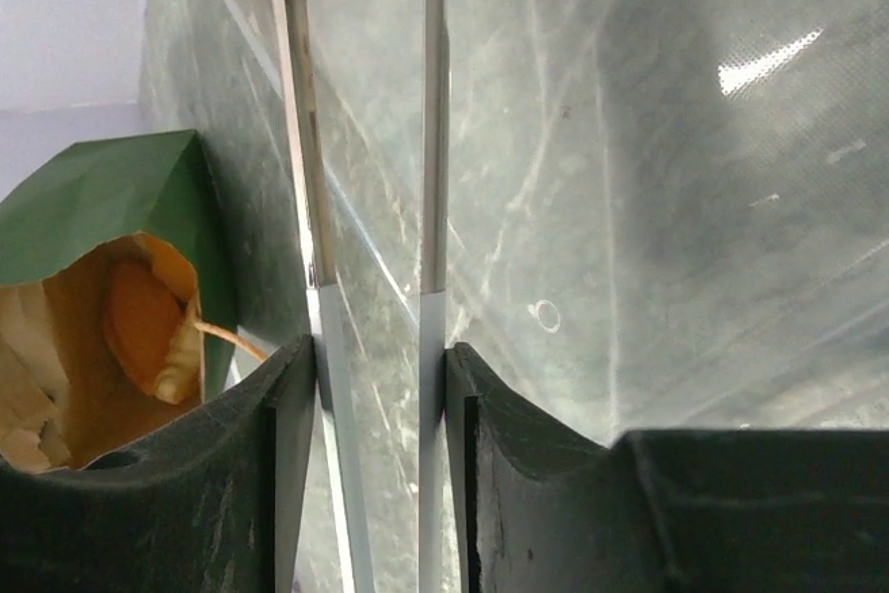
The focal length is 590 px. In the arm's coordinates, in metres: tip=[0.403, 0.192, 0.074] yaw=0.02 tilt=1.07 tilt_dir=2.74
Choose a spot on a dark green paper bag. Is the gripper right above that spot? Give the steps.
Dark green paper bag: at (118, 194)
Spot straight below the gripper: (570, 290)
Gap right in the picture ~ -0.292 m
Gap up in the picture ~ -0.043 m (as if seen from straight overhead; perspective puts the point's pixel above the landing spot)
Picture right, in the arm's axes = (cos(yaw), sin(yaw)) = (cos(0.02), sin(0.02)) = (1.000, 0.020)
Picture up, in the arm's axes = (-sin(yaw), cos(yaw)) = (-0.020, 1.000)
Move = gap right * picture right + gap up * picture up = -0.292 * (1.000, 0.020) + (-0.043) * (-0.020, 1.000) = (-0.291, -0.049) m
Target = tip + move = (0.403, 0.192) + (-0.291, -0.049) = (0.112, 0.143) m
Length of the move = sqrt((-0.291)**2 + (-0.049)**2) = 0.295 m
Lined up (within 0.02 m)? 0.295 >= 0.02, so no
